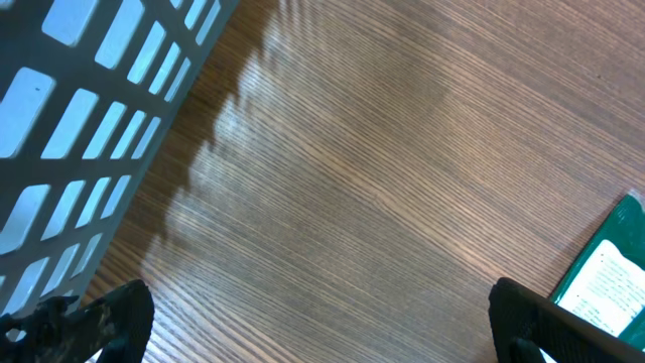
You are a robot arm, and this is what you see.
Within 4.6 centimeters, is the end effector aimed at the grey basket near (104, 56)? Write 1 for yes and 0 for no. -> 0
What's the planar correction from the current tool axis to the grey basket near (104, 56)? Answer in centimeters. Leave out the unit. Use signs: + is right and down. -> (-8.8, -6.0)
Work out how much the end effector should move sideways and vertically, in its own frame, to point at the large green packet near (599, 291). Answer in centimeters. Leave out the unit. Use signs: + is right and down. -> (+20.9, +10.9)
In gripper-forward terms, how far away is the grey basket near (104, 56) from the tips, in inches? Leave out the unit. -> 2.7
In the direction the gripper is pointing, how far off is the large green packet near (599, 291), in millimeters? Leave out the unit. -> 113
